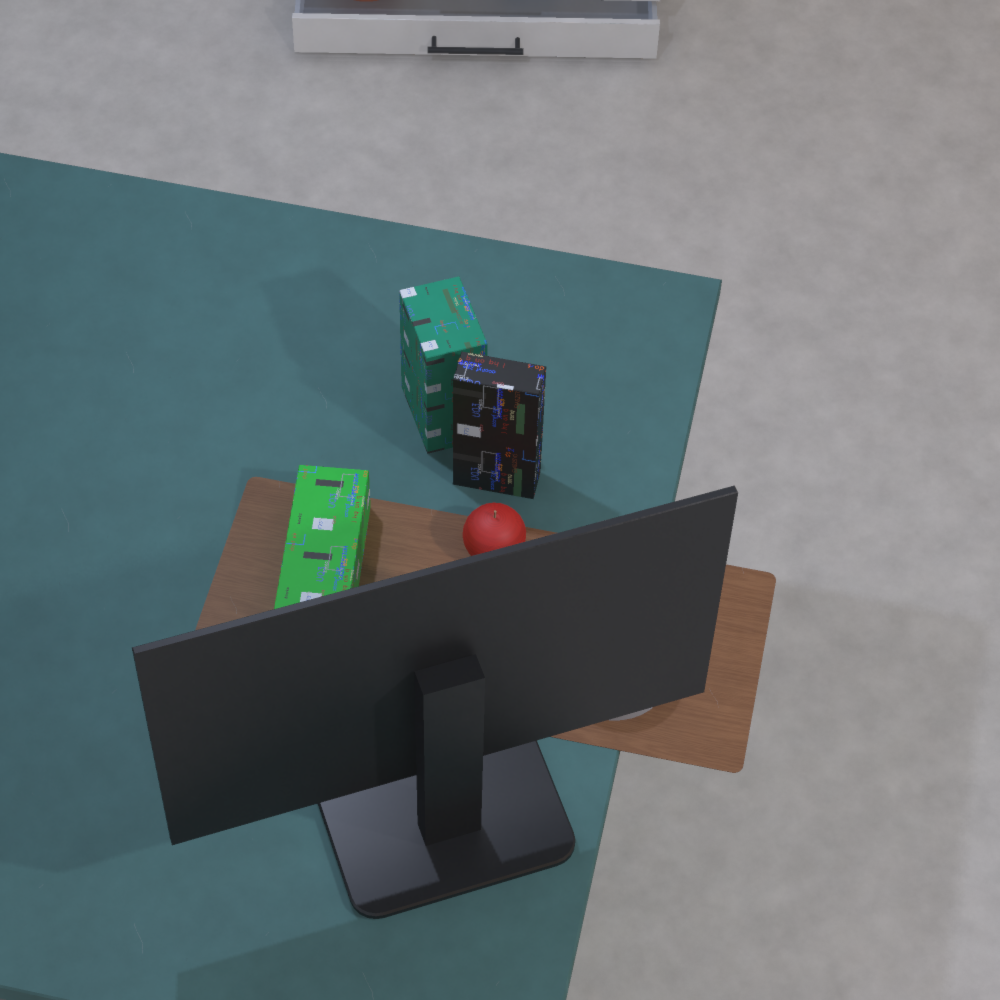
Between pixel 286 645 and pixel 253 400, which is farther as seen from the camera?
pixel 253 400

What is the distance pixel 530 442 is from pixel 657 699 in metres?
0.333

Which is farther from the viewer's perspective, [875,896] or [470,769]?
[875,896]

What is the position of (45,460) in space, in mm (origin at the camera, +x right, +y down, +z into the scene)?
(-479, -42, 2454)

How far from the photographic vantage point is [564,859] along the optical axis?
2.178 metres

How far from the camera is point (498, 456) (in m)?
2.388

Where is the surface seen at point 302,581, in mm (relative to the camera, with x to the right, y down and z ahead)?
(-194, 80, 2290)

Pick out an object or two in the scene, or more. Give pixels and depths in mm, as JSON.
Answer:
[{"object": "box", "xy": [435, 353], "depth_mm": 2343}]

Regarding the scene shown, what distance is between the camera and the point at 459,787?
6.933ft

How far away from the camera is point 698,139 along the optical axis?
3787 mm

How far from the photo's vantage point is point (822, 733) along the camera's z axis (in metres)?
3.130

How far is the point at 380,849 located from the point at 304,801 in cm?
12.0

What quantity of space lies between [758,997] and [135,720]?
1.012 meters

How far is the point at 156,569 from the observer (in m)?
2.374

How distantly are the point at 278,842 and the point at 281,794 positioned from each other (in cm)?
13.7

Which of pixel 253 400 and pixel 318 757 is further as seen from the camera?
pixel 253 400

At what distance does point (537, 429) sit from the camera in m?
2.342

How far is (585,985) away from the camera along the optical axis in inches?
114.48
